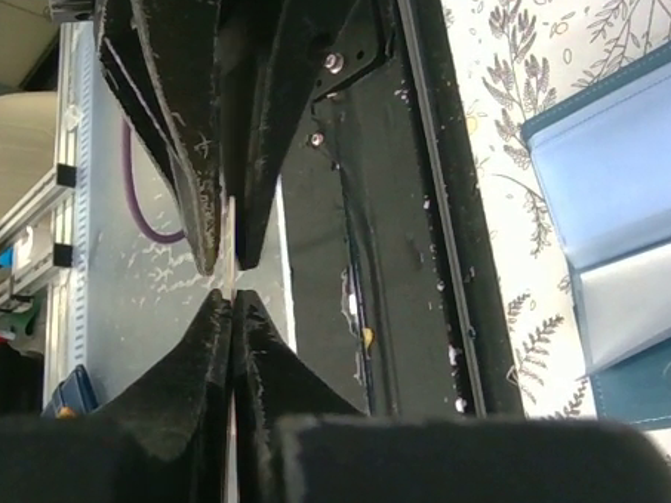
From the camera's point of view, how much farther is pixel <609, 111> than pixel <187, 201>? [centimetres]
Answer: ~12.2 cm
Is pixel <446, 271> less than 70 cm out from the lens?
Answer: yes
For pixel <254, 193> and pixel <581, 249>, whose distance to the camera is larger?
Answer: pixel <581, 249>
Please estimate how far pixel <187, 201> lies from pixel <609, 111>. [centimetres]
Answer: ~21.1 cm
